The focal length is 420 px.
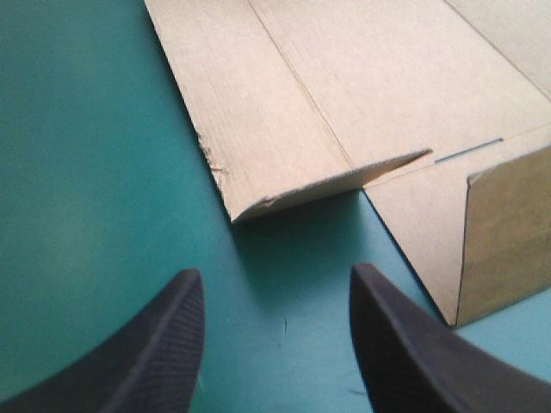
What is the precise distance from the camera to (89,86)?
1.149 ft

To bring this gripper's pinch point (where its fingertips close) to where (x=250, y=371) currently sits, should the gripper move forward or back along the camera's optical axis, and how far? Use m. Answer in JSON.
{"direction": "forward", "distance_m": 0.110}

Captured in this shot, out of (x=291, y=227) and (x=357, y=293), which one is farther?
(x=291, y=227)

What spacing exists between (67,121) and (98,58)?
0.240 ft

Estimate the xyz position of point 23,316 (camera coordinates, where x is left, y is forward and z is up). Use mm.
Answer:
(142, 246, -75)

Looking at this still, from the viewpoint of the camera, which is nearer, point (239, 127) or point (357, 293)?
point (357, 293)

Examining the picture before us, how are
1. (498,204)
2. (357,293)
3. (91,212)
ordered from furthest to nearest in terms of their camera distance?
(91,212)
(498,204)
(357,293)

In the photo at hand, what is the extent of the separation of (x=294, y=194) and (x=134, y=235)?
0.115 metres

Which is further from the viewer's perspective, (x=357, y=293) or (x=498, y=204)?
(x=498, y=204)

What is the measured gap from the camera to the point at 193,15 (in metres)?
0.403

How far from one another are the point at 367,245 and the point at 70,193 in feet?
0.663

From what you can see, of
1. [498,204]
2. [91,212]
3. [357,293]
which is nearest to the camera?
[357,293]

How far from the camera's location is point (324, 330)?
24.2cm

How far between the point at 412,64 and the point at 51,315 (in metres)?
0.327

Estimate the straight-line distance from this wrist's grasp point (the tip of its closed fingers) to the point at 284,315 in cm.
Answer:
13.4

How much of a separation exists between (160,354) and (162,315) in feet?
0.034

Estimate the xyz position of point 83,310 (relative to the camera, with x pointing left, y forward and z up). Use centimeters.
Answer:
(10.9, 24.8, -7.2)

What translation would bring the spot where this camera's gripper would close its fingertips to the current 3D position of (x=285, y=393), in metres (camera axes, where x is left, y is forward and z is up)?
(-0.005, 0.104, -0.078)

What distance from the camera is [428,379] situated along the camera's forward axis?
6.6cm

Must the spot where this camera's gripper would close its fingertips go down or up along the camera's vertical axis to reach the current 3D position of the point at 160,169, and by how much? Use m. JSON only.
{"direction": "up", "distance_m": 0.042}

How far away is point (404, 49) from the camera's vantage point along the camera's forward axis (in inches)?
14.87

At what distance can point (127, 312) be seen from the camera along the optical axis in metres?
0.247

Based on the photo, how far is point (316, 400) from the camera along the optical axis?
0.223 meters

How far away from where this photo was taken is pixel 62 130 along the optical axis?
12.77 inches

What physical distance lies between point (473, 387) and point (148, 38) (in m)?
0.388

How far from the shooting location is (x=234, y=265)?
0.264 meters

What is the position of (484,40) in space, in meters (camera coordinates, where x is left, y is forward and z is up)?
(-0.190, 0.385, 0.130)
